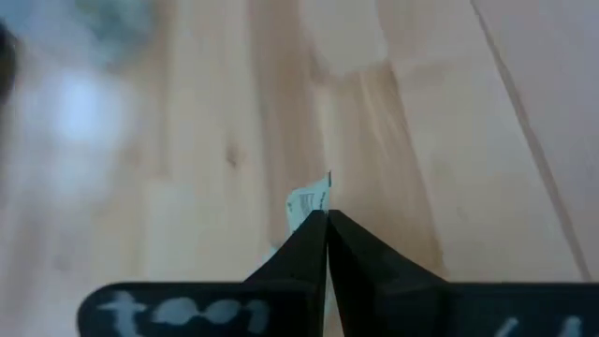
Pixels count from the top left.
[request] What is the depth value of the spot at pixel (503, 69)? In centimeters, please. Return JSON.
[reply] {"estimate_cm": 13.5}
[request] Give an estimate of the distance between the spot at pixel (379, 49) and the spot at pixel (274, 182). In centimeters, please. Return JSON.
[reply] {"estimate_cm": 9.2}
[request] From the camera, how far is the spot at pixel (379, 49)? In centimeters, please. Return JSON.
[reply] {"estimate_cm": 16.3}
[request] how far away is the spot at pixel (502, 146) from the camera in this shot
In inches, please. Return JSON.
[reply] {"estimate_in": 5.0}
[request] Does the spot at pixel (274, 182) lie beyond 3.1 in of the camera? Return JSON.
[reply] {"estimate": true}
